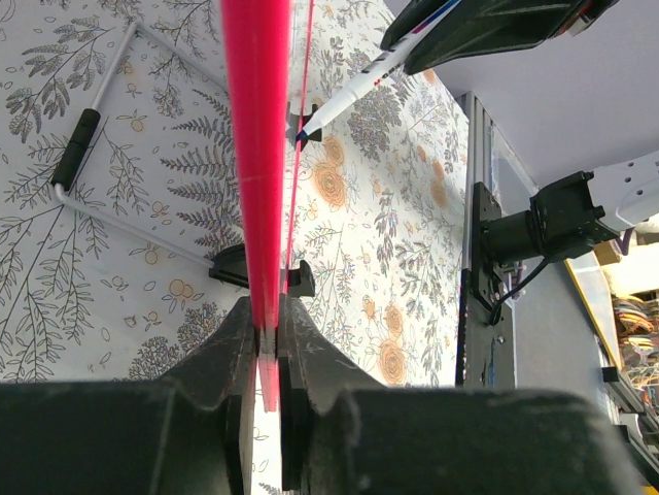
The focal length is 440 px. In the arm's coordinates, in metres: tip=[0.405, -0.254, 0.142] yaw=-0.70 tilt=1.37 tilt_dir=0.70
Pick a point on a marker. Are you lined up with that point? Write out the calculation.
Marker: at (387, 62)
Where the gripper would land if it went straight down: (122, 361)
Offset right in the image ≈ 0.044 m
Offset up in the image ≈ 0.119 m
Image right, in the arm's axes = (cos(yaw), sin(yaw)) = (cos(-0.70), sin(-0.70)) = (0.765, -0.644)
Image up, in the arm's axes = (-sin(yaw), cos(yaw)) = (0.644, 0.765)
Move = offset right · image right + offset up · image up = 0.044 · (0.765, -0.644) + 0.119 · (0.644, 0.765) = (0.110, 0.063) m
Goal = tip + move = (0.405, -0.254) + (0.110, 0.063) = (0.515, -0.191) m
Distance to move = √(0.110² + 0.063²) = 0.127 m
Lined up (within 0.02 m)? 0.127 ≥ 0.02, so no
